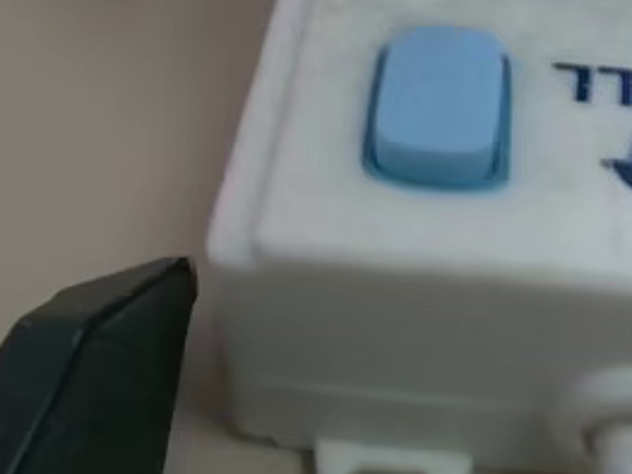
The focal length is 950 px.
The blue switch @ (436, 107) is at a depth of 8.1cm.
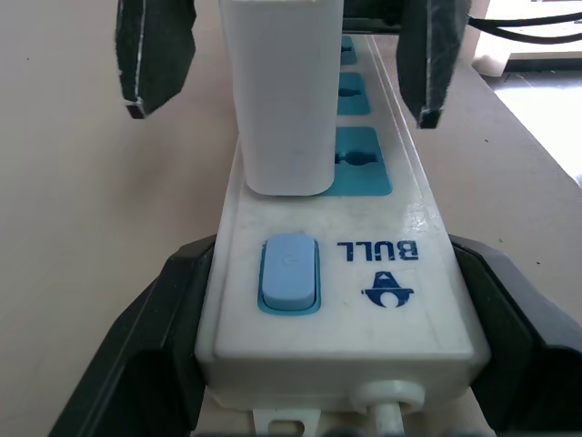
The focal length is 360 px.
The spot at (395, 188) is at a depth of 9.7cm.
